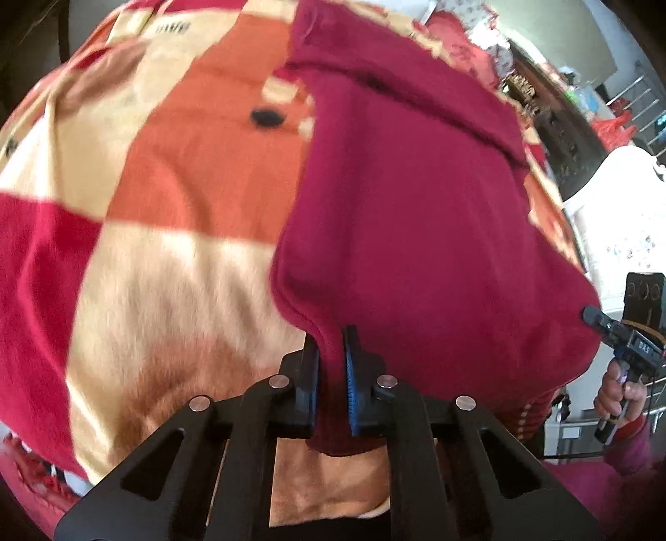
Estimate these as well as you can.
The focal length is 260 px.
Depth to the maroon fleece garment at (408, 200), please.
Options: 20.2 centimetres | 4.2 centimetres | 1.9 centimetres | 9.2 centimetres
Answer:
20.2 centimetres
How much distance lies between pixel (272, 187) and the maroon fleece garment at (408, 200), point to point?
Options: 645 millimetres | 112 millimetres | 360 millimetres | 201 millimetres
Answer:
112 millimetres
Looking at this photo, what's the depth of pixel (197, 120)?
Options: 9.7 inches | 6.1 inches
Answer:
6.1 inches
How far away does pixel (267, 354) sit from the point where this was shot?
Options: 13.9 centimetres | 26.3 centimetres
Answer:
13.9 centimetres
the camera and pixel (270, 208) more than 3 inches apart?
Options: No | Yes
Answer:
Yes
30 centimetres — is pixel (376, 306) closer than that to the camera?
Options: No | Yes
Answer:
Yes
